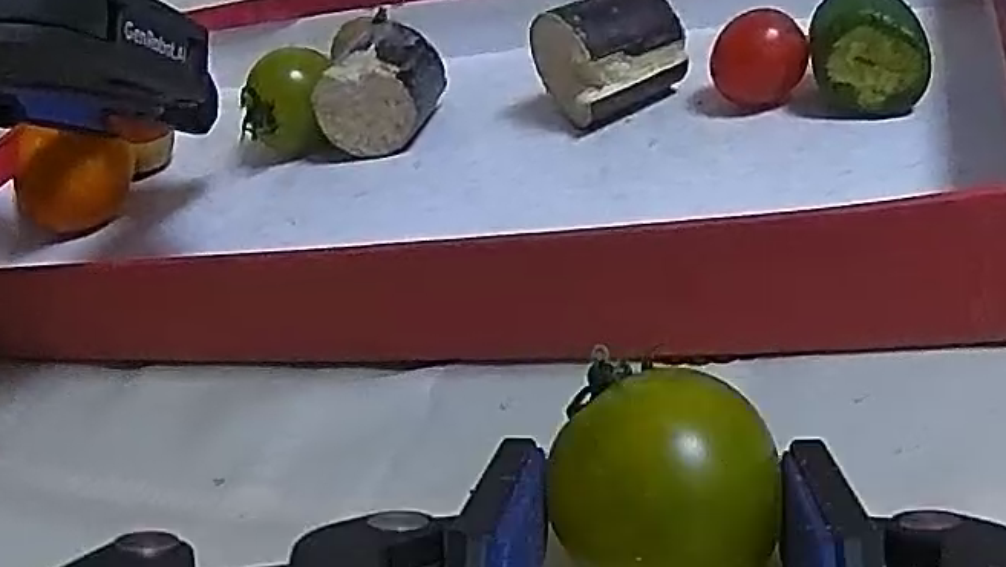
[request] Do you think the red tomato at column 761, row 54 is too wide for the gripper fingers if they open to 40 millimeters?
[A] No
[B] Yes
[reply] A
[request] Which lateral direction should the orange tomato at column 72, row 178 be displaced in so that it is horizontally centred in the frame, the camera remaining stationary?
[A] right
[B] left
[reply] A
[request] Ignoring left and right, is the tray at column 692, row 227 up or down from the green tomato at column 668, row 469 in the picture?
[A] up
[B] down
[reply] A
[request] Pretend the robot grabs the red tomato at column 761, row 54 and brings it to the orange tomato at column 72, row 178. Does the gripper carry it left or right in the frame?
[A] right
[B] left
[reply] B
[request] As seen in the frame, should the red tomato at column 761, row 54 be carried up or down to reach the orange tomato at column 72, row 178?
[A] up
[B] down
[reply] B
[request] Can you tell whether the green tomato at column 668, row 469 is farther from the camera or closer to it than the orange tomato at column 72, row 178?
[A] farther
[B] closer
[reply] B
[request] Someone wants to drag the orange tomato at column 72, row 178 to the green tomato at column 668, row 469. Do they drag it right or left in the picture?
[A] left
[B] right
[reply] B
